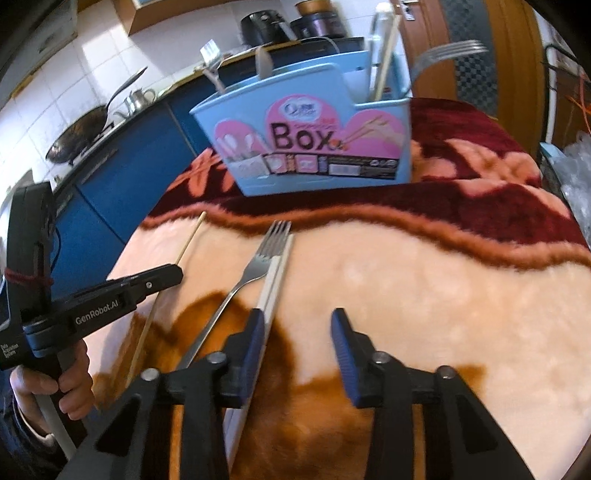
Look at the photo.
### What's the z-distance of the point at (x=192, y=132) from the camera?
25.8 inches.

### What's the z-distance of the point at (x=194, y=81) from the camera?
22.4 inches.

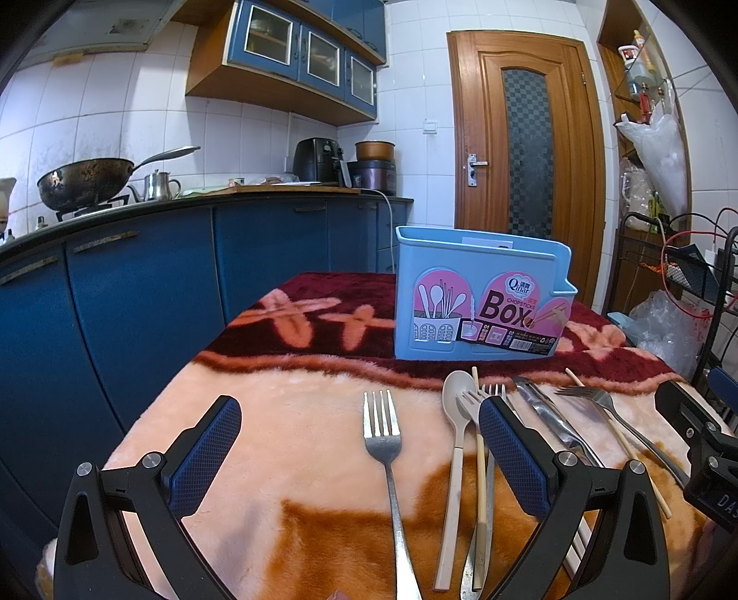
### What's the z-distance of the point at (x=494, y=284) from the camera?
9.0 inches.

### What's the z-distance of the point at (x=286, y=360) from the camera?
10.4 inches.

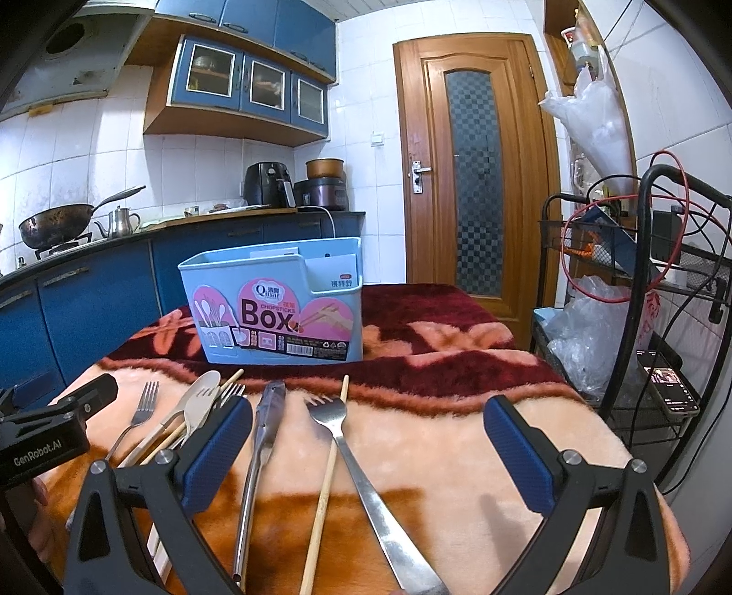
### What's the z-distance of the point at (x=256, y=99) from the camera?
38.4 inches.

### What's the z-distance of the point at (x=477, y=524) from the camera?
4.1 inches.

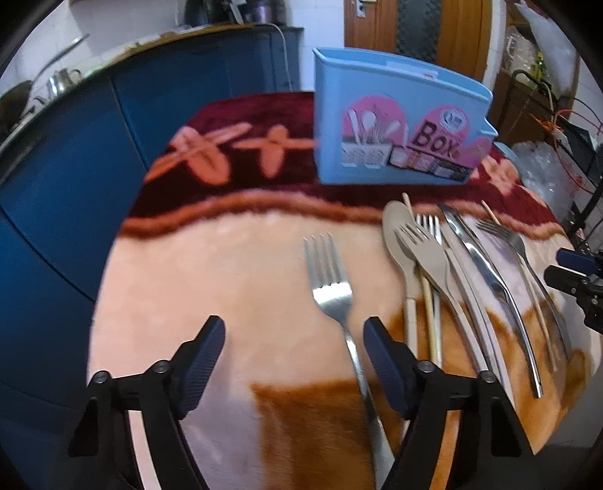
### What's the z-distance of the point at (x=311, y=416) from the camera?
4.1 inches.

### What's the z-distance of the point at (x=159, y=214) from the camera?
7.6 inches.

